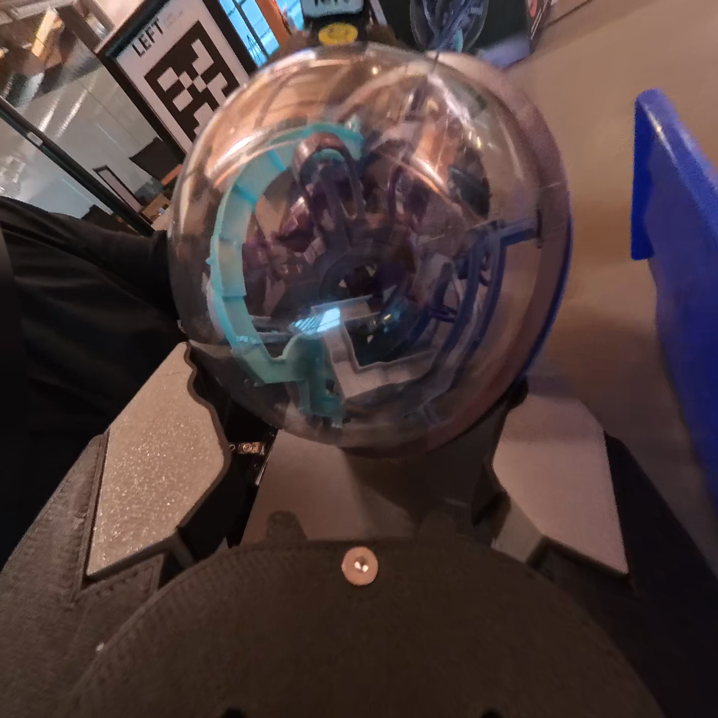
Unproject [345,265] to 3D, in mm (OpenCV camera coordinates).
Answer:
(-4, -27, 87)

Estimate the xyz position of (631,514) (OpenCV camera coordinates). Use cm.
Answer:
(5.6, 3.2, 6.2)

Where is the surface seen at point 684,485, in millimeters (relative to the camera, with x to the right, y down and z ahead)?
(117, 45, 108)

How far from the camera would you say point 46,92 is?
10.343 ft

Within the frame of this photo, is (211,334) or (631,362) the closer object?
(211,334)

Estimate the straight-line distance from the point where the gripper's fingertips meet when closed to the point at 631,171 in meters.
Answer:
0.22

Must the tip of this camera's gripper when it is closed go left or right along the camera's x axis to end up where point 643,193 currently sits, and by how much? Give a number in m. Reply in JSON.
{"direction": "right", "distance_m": 0.100}

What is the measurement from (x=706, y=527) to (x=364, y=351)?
0.13 metres

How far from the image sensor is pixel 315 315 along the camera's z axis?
0.09 meters

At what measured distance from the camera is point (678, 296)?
91mm

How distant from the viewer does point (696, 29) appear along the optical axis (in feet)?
0.80

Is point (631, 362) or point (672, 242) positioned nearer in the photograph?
point (672, 242)

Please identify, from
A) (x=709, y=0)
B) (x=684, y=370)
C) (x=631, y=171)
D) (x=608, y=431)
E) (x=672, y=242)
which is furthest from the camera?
(x=709, y=0)

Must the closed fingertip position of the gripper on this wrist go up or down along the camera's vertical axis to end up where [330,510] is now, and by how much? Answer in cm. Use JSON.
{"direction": "down", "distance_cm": 10.2}

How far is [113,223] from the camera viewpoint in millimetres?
1958

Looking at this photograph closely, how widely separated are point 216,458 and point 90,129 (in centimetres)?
508.5

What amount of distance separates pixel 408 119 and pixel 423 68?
0.02 meters

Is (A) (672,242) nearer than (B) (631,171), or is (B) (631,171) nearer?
(A) (672,242)

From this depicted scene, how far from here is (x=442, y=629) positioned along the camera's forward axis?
0.141ft

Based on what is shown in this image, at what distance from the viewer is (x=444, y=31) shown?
15.45 inches

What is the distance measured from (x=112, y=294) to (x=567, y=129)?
0.48 metres

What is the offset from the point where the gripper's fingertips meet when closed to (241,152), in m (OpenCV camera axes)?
(-0.034, -0.047, -0.064)

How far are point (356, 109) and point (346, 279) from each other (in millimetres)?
47

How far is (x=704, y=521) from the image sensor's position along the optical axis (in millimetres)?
101

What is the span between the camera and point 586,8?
0.37 m

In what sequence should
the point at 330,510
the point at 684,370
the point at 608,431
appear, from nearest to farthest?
the point at 684,370
the point at 608,431
the point at 330,510

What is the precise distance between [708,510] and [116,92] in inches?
209.39
